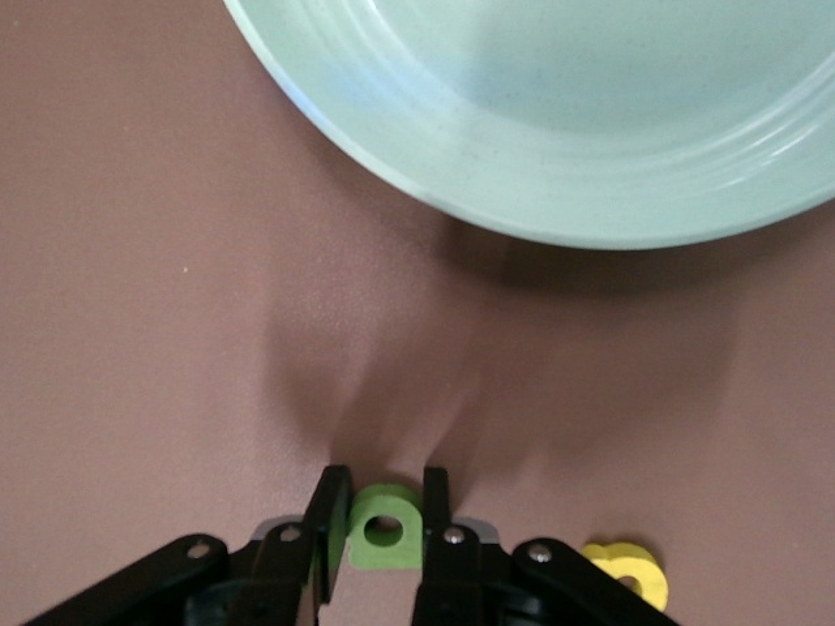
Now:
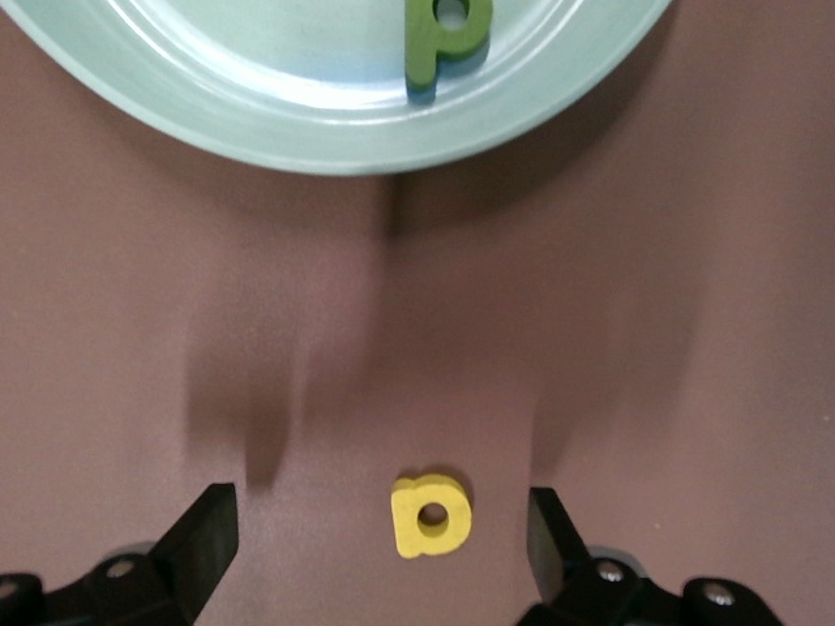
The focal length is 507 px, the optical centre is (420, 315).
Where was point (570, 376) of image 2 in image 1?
[792, 456]
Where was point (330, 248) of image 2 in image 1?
[543, 306]
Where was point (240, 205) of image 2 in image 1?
[453, 256]
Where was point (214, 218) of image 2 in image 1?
[424, 268]
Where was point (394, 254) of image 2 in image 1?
[611, 316]
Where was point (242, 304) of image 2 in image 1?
[444, 358]
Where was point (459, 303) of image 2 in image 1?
[677, 370]
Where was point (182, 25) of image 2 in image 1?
[415, 69]
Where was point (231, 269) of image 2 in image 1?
[437, 321]
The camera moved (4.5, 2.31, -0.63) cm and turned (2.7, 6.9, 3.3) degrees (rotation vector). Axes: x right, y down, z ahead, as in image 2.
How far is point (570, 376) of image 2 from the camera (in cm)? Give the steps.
Match in image 1: (792, 456)
Lens distortion: small
With the camera's turn undone = (792, 456) rotated by (-2.7, -6.9, -3.3) degrees = (717, 452)
Parallax in x = 717 - 570 = 147 px
Pixels from centre = 717 - 420 = 297 px
Depth = (focal length * move right - pixels from centre * move ahead) / parallax = (507 * 4.5 - 297 * (-0.63)) / 147 = (2281.5 - (-187.11)) / 147 = 2468.61 / 147 = 16.8 cm
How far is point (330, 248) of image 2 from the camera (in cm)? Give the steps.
Match in image 1: (543, 306)
Lens distortion: small
With the camera's turn undone = (543, 306) rotated by (-2.7, -6.9, -3.3) degrees = (480, 325)
Parallax in x = 480 - 330 = 150 px
Pixels from centre = 480 - 420 = 60 px
Depth = (focal length * move right - pixels from centre * move ahead) / parallax = (507 * 4.5 - 60 * (-0.63)) / 150 = (2281.5 - (-37.8)) / 150 = 2319.3 / 150 = 15.5 cm
